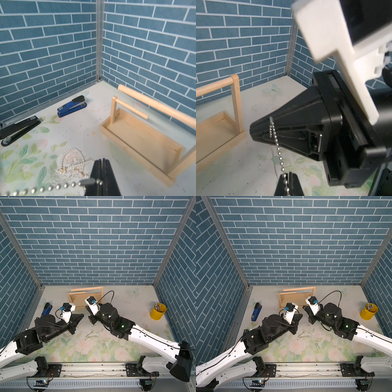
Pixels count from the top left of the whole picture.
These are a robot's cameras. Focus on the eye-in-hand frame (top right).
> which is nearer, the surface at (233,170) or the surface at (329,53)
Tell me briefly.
The surface at (329,53) is closer to the camera.
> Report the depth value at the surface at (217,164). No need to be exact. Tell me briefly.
That's 39 centimetres.
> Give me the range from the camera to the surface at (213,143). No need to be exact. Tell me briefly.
Approximately 43 centimetres.
